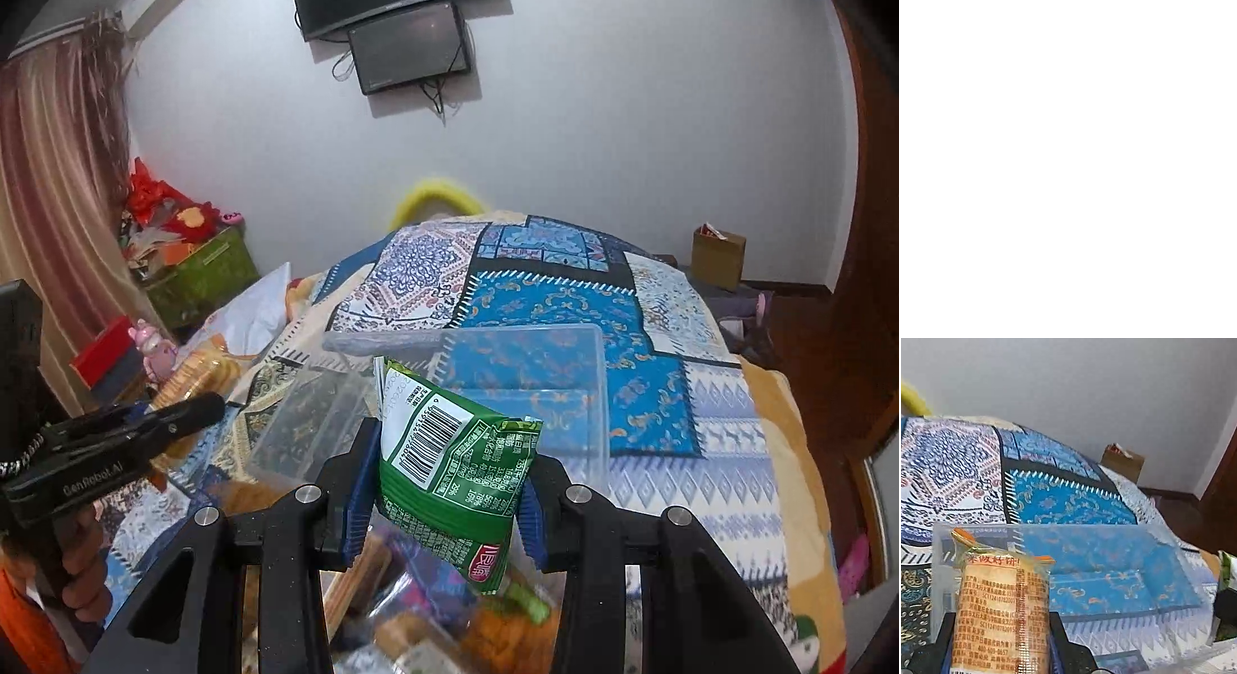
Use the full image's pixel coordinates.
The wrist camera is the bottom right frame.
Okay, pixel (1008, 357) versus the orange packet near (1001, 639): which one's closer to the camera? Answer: the orange packet near (1001, 639)
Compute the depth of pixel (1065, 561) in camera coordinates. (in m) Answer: 0.343 m
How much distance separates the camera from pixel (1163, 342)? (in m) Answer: 1.350 m
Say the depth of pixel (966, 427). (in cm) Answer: 49.4 cm
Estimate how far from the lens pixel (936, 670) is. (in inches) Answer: 2.7 in
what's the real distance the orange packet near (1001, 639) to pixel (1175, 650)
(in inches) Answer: 11.0 in
